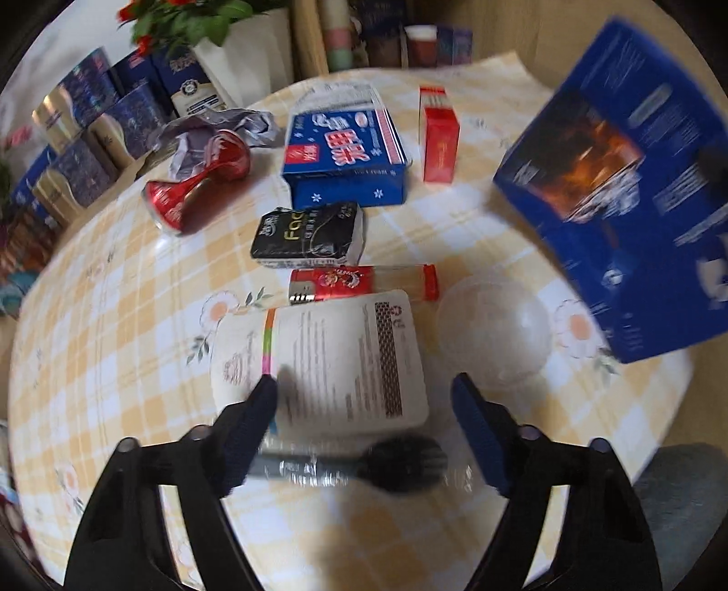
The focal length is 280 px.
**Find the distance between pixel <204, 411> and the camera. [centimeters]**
The camera is 12.2 cm from pixel <204, 411>.

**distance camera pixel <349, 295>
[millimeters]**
The depth is 141 mm.

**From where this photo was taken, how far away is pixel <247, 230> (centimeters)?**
17.9 cm or so.

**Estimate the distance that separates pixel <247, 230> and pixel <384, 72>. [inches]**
Somewhere around 14.9 in.

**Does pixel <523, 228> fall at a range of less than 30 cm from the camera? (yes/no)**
Yes.

